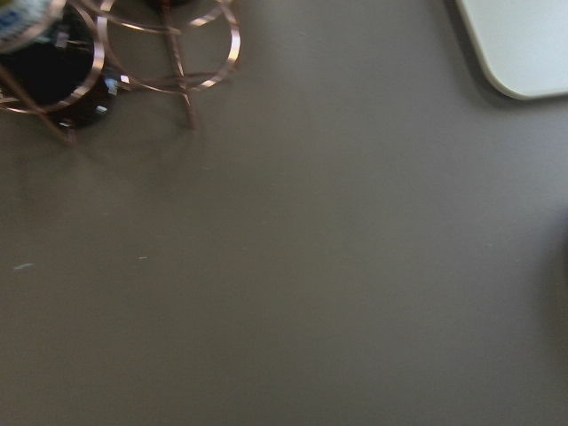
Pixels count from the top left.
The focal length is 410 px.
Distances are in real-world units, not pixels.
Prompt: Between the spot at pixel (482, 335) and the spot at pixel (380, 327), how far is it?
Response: About 8.6 centimetres apart.

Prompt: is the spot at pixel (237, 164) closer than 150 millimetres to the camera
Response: no

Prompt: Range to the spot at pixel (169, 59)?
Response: Approximately 33.5 centimetres.

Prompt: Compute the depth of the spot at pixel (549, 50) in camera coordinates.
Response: 39.0 centimetres.

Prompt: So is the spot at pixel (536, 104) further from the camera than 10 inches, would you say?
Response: yes

